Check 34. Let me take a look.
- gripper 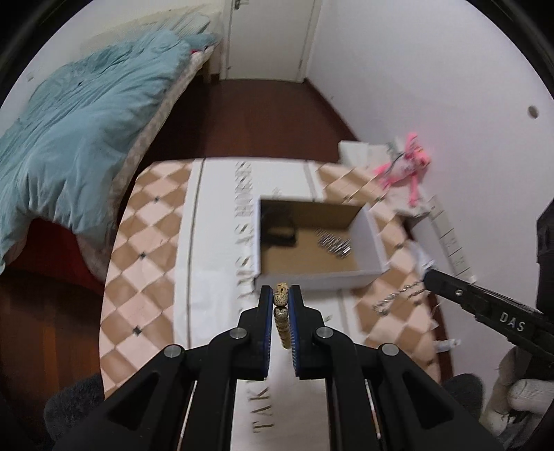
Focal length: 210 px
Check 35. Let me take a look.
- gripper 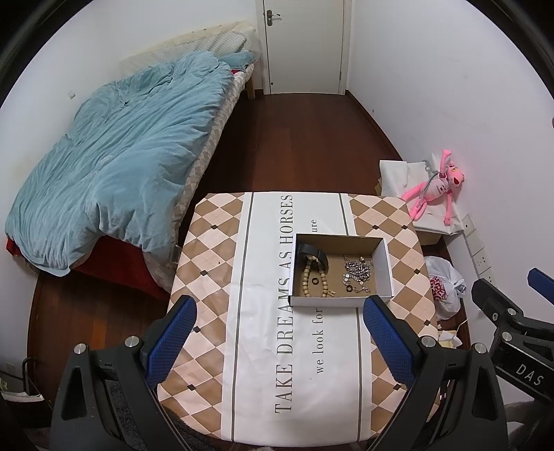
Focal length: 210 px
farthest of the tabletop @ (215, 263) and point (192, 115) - point (192, 115)
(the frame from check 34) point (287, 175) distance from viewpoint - 0.427 m
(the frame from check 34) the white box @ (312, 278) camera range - 0.247 m
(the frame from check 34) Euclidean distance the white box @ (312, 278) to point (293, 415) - 0.193 m
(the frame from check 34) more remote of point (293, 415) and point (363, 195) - point (363, 195)
